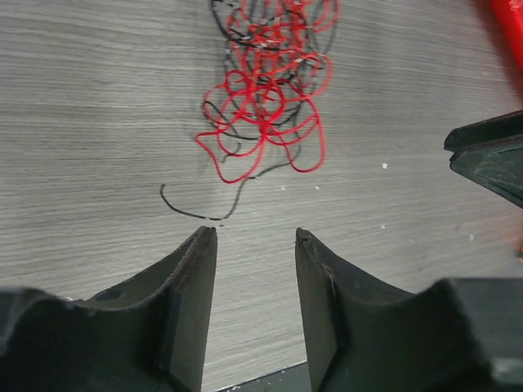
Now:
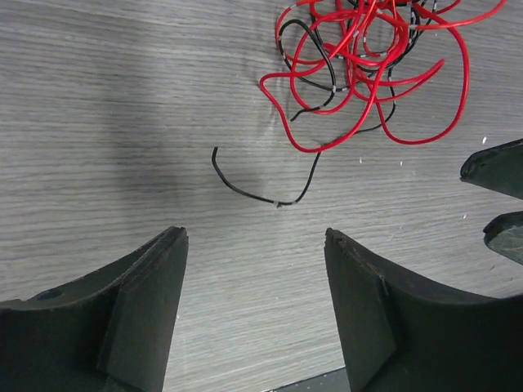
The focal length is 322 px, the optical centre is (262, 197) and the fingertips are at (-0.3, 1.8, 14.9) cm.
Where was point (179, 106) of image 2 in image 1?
[140, 159]
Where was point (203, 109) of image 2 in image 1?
[157, 160]
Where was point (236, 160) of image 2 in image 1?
[184, 193]
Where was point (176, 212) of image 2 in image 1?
[142, 234]
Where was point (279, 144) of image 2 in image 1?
[216, 180]
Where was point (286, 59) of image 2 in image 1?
[212, 122]
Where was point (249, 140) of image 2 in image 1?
[193, 179]
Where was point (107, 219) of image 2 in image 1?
[91, 241]
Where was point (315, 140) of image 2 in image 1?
[242, 176]
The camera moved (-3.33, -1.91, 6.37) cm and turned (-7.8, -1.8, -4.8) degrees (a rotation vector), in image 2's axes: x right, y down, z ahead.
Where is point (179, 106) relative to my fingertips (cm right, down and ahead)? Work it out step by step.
In image 1: (140, 159)
Lens distortion: small
Without the rotation = (140, 159) rotated by (7.8, 1.8, 4.8) degrees = (154, 104)
Parallax in x = 154 - 179 = -25 px
Pixels from centre = 154 - 262 = -108 px
Depth = (focal length * move right - pixels from centre * move ahead) / parallax = (322 * (-3.33) - (-108) * 6.37) / (-25) = (-1072.26 - (-687.96)) / (-25) = -384.3 / (-25) = 15.4 cm
Right of the camera = (x - centre x) * depth / focal length = (179 - 262) * 15.4 / 322 = -4.0 cm
Down from the camera = (y - centre y) * depth / focal length = (106 - 197) * 15.4 / 322 = -4.4 cm
Offset = (right, down, depth) - fingertips = (-4.0, -4.4, 15.4) - (-0.3, 1.8, 14.9) = (-3.7, -6.2, 0.5) cm
If I closed now, would that point be between the fingertips? no
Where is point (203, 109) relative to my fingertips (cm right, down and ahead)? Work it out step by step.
In image 1: (157, 160)
Lens distortion: small
Without the rotation = (157, 160) rotated by (7.8, 1.8, 4.8) degrees = (171, 107)
Parallax in x = 171 - 203 = -32 px
Pixels from centre = 171 - 262 = -91 px
Depth = (focal length * move right - pixels from centre * move ahead) / parallax = (322 * (-3.33) - (-91) * 6.37) / (-32) = (-1072.26 - (-579.67)) / (-32) = -492.59 / (-32) = 15.4 cm
Right of the camera = (x - centre x) * depth / focal length = (203 - 262) * 15.4 / 322 = -2.8 cm
Down from the camera = (y - centre y) * depth / focal length = (109 - 197) * 15.4 / 322 = -4.2 cm
Offset = (right, down, depth) - fingertips = (-2.8, -4.2, 15.4) - (-0.3, 1.8, 14.9) = (-2.5, -6.0, 0.5) cm
If I closed now, would that point be between the fingertips? no
